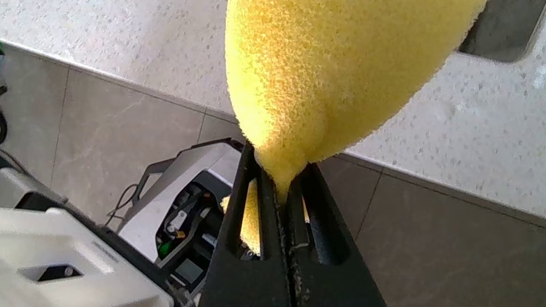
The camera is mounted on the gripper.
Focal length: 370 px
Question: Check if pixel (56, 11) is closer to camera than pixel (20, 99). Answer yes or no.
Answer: Yes.

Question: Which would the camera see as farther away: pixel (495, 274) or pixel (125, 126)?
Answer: Probably pixel (125, 126).

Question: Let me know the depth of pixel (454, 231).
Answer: That's 1156 mm.

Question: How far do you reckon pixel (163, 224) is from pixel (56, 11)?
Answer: About 843 mm.

